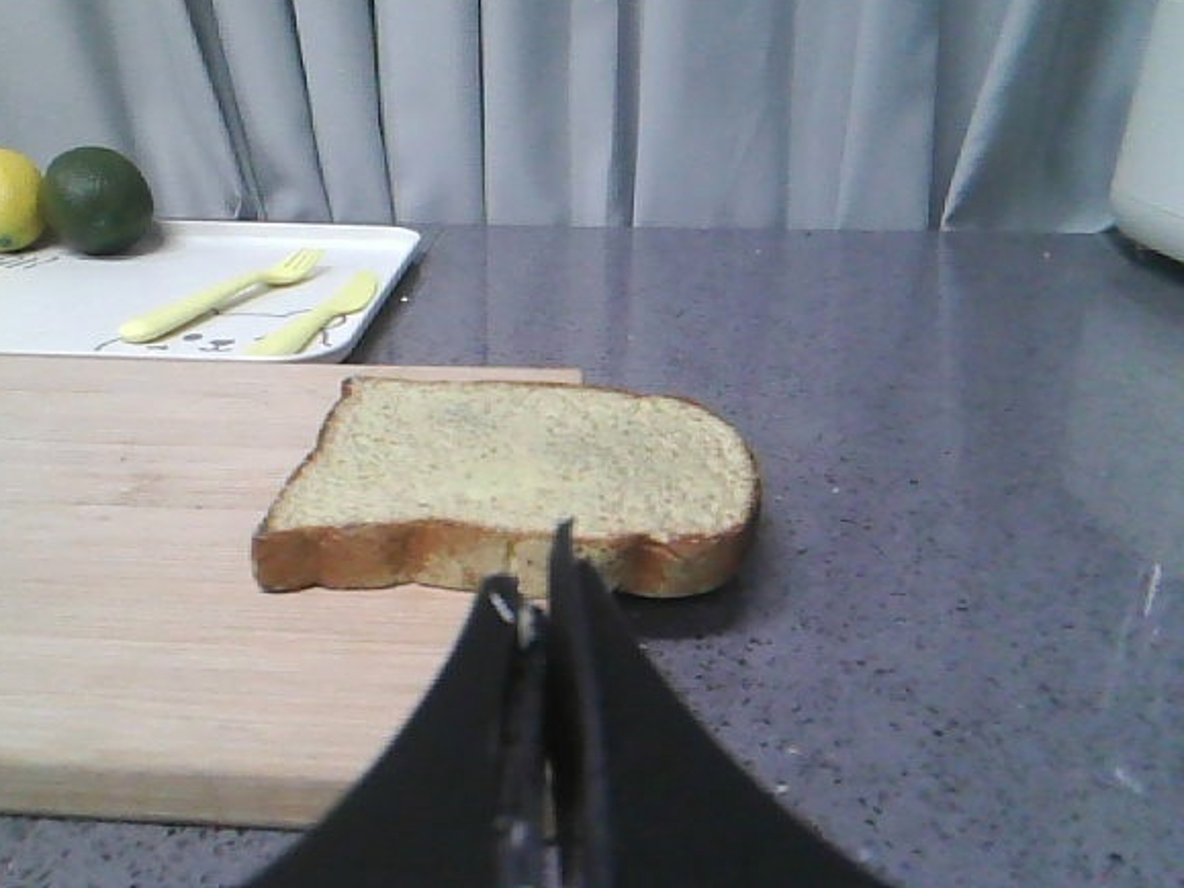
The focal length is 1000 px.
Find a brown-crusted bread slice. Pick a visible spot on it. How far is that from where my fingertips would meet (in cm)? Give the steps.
Where the fingertips would meet: pixel (549, 649), depth ≈ 11.7 cm
Brown-crusted bread slice: pixel (432, 483), depth ≈ 29.6 cm
Ahead = object depth − fingertip depth = 29.6 − 11.7 = 17.9 cm
Right of the fingertips ≈ -3.0 cm
Down from the fingertips ≈ 0.1 cm
Distance = √(ahead² + right² + down²) = √(17.9² + (-3.0)² + 0.1²) = 18.1 cm
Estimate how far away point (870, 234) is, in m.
0.745
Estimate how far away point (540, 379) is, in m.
0.421
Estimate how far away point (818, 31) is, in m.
0.703
